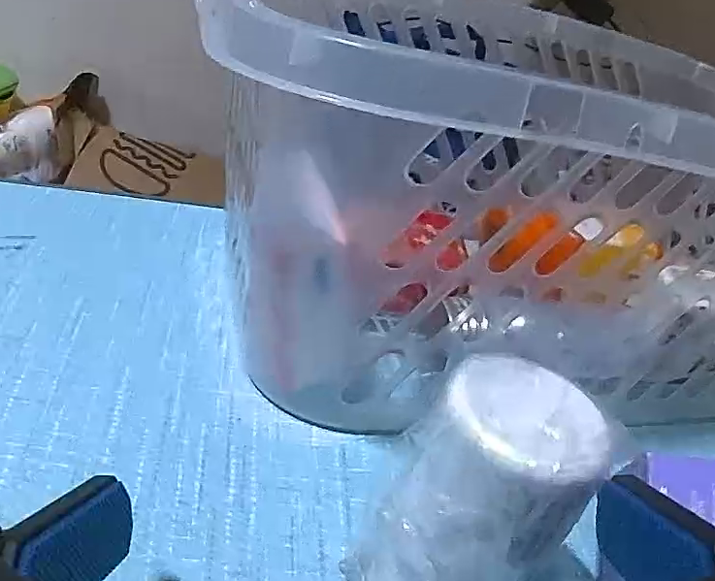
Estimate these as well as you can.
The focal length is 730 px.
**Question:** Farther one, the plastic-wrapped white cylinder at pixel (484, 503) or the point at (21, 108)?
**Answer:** The point at (21, 108).

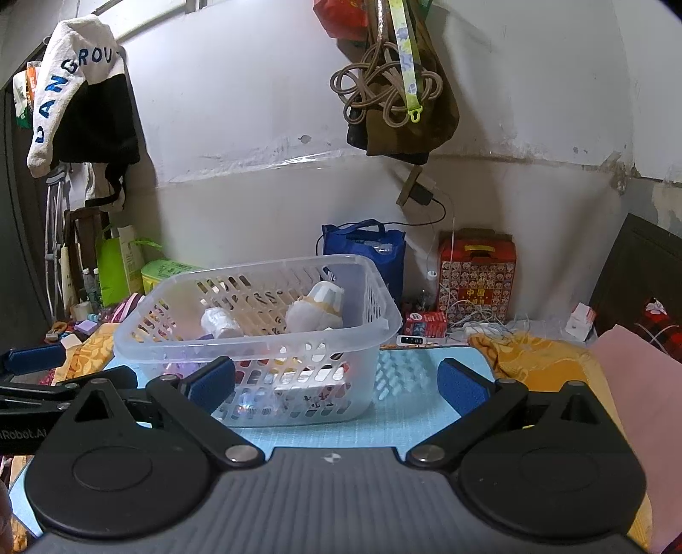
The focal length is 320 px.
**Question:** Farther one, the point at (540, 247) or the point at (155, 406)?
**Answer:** The point at (540, 247).

